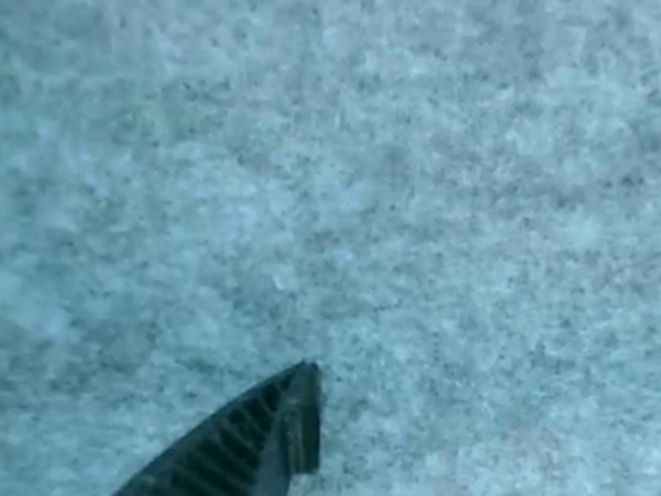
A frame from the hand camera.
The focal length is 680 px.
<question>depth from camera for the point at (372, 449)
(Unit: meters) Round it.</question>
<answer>0.12</answer>
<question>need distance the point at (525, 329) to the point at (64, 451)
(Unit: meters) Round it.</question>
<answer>0.08</answer>
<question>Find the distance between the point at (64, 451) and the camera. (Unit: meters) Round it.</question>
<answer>0.12</answer>
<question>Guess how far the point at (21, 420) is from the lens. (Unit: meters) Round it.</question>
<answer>0.12</answer>
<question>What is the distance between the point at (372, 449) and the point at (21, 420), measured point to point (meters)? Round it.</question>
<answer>0.06</answer>
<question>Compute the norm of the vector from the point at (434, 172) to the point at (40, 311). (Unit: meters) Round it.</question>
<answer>0.07</answer>
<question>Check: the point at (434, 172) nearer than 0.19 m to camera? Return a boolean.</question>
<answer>true</answer>
